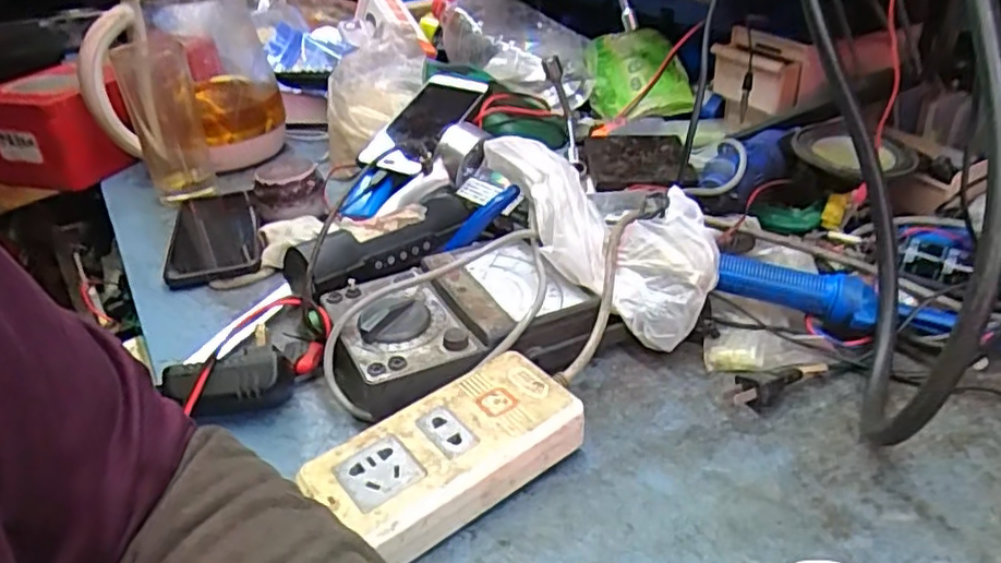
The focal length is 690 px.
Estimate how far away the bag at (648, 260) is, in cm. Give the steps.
Edges: (484, 142), (696, 322)
True size ≈ 19.7 cm
Apparent size = √((696 - 484)² + (322 - 142)²) = 278 px
Distance from the camera = focal length · true size / apparent size = 690 · 19.7 / 278 = 48.9 cm
